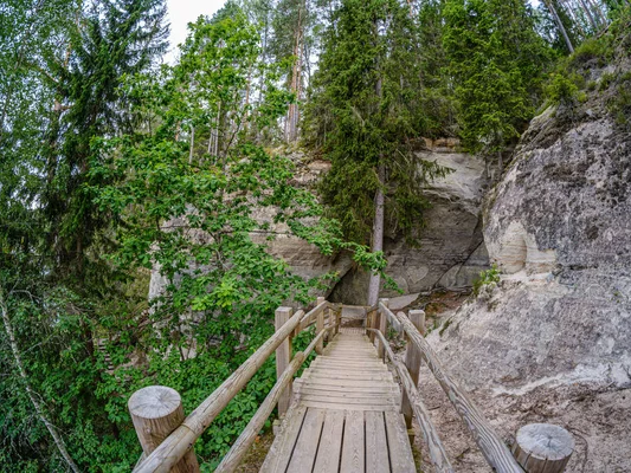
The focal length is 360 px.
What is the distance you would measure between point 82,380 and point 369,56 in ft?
36.6

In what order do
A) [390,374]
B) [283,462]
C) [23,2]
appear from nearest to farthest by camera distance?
1. [283,462]
2. [390,374]
3. [23,2]

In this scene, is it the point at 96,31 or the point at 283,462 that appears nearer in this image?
the point at 283,462

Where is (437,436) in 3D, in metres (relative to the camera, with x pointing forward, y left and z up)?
(2.52, -0.85, -1.39)

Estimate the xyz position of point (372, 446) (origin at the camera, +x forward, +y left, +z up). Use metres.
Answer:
(2.98, -0.47, -1.72)

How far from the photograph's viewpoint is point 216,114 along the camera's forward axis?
668cm

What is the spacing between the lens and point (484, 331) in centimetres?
709

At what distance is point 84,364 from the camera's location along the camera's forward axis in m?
5.67

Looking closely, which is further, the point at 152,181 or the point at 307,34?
the point at 307,34

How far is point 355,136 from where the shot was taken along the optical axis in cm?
1130

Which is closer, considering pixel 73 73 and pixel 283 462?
pixel 283 462

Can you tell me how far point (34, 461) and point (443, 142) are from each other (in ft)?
44.6

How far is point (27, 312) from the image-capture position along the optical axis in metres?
5.80

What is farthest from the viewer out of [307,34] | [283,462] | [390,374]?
[307,34]

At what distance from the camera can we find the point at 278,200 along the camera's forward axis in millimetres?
6617

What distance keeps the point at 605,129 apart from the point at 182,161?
24.8 feet

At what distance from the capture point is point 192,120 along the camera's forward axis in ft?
20.4

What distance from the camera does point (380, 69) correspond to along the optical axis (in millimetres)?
11731

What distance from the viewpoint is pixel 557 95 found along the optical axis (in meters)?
7.42

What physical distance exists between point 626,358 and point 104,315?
27.1ft

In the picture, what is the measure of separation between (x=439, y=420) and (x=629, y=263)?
396 centimetres

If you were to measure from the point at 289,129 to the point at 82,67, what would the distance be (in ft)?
49.2

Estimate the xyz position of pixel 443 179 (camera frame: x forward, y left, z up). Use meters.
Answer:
(12.57, -4.43, 1.99)
